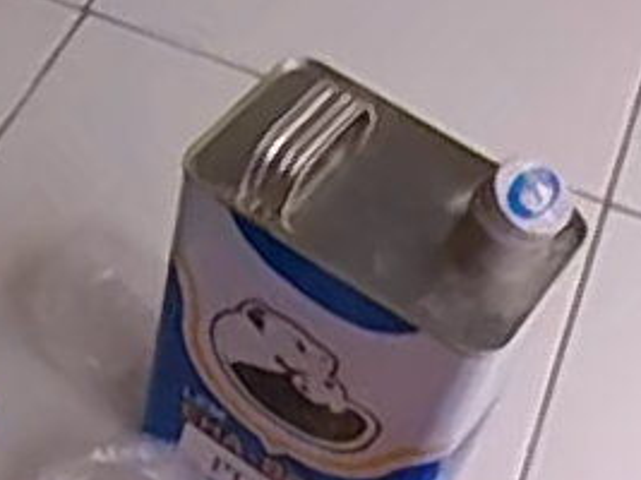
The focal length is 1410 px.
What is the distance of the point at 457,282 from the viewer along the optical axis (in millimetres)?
625

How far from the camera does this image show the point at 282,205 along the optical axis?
0.625m

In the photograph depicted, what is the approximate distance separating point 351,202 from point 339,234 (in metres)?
0.023

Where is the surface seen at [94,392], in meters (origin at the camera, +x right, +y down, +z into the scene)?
(-0.126, 0.085, 0.778)

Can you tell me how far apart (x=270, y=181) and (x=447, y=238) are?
8.4cm

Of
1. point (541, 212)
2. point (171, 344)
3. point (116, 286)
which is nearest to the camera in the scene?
point (541, 212)

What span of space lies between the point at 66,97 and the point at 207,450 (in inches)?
12.72

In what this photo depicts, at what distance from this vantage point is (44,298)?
0.818 metres

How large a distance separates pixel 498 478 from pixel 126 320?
0.772 feet

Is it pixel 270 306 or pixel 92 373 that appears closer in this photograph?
pixel 270 306

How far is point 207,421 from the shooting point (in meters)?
0.737

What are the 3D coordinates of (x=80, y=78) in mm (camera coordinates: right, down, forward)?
(-170, -115, 994)

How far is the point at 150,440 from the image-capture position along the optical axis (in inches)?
29.69

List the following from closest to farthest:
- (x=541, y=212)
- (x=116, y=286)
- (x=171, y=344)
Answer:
1. (x=541, y=212)
2. (x=171, y=344)
3. (x=116, y=286)

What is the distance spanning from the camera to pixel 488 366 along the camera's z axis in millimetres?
656

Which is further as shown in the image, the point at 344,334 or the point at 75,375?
the point at 75,375

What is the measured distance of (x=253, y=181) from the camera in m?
0.621

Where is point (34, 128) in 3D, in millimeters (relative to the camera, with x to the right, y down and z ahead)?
(-193, -76, 944)

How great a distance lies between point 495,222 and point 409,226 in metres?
0.038

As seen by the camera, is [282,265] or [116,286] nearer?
[282,265]

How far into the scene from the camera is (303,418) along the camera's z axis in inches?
27.01

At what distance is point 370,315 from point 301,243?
1.73 inches

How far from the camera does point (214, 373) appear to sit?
0.704 metres
